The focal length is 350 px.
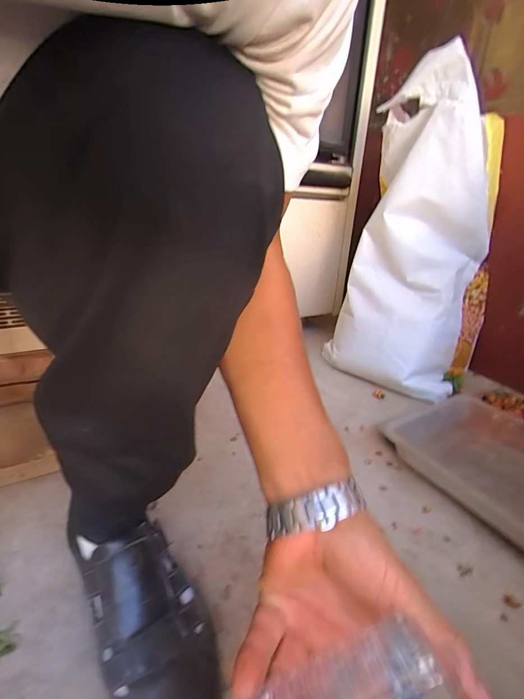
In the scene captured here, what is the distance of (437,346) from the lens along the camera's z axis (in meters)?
0.772

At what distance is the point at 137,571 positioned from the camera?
33.4cm

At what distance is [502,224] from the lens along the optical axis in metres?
0.827

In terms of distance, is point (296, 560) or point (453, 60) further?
point (453, 60)

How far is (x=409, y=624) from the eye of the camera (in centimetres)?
18.6

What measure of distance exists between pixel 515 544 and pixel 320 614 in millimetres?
361

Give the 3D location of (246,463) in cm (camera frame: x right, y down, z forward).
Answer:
(-2.7, 19.0, 58.9)

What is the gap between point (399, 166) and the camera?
0.708m

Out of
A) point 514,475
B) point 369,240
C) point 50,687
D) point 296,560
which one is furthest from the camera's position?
point 369,240

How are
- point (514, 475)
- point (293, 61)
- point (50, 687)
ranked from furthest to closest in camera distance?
point (514, 475) > point (50, 687) > point (293, 61)

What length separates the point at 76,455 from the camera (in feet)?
0.894

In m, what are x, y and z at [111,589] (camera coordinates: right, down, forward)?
(-0.135, 0.216, 0.319)

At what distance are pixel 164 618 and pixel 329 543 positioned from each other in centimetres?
21.3

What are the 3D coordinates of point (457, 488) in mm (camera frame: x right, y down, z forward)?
(260, 186, 471)

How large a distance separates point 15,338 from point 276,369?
686 mm

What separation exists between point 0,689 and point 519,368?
34.53 inches

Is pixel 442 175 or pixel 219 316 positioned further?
pixel 442 175

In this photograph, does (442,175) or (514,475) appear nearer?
(514,475)

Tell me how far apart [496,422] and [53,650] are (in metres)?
0.736

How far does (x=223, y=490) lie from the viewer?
525mm

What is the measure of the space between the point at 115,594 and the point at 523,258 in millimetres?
887

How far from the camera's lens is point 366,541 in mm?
203

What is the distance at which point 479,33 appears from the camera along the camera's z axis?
794 millimetres
